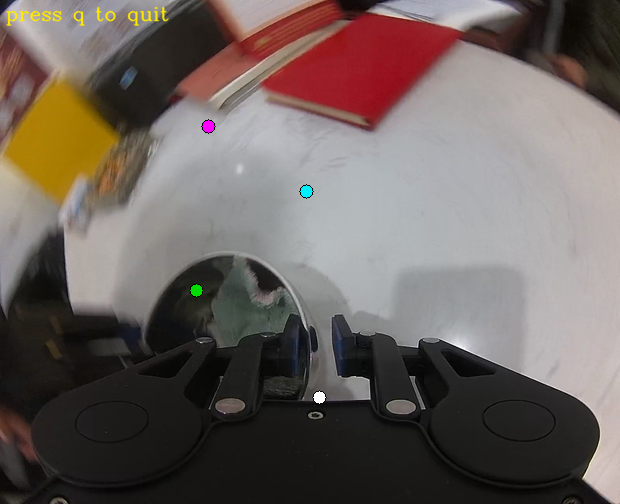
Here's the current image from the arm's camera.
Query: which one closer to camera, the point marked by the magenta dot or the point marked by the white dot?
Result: The point marked by the white dot
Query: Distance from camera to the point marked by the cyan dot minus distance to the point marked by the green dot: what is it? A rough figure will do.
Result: 9cm
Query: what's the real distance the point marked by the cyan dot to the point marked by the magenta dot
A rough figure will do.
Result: 23cm
